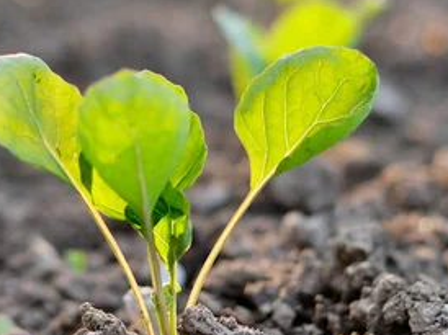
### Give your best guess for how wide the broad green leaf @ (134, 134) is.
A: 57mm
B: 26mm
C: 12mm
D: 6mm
B

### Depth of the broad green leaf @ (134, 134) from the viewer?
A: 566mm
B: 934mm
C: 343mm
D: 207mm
C

